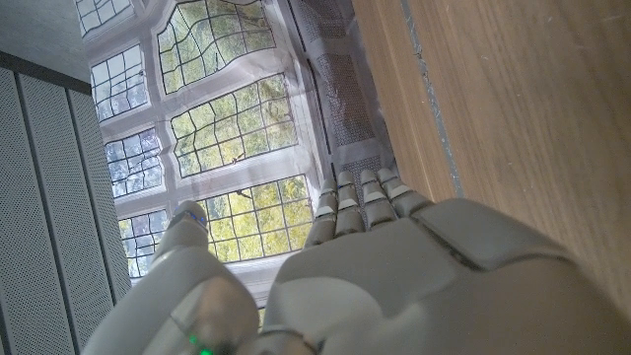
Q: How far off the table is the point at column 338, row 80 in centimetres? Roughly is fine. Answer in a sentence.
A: Relative to the table, the height of the point at column 338, row 80 is 8 centimetres.
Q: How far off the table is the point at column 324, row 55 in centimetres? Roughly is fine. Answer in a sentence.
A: Measured up from the table, the point at column 324, row 55 is at 10 centimetres.
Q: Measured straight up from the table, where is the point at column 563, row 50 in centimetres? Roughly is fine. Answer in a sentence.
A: Measured up from the table, the point at column 563, row 50 is at 0 centimetres.
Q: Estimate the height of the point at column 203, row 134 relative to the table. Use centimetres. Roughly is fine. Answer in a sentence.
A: Relative to the table, the height of the point at column 203, row 134 is 46 centimetres.
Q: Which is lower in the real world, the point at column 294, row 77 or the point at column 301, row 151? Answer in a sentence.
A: Of the point at column 294, row 77 and the point at column 301, row 151, the point at column 294, row 77 is lower.
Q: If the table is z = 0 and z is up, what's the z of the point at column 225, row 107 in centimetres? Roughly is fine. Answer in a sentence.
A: Relative to the table, the height of the point at column 225, row 107 is 37 centimetres.
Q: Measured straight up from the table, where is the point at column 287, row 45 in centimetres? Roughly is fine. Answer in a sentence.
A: Measured up from the table, the point at column 287, row 45 is at 18 centimetres.
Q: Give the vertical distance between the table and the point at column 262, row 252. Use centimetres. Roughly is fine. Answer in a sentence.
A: The point at column 262, row 252 is 37 centimetres above the table.
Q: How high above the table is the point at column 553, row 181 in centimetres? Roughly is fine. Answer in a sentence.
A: Measured up from the table, the point at column 553, row 181 is at 0 centimetres.
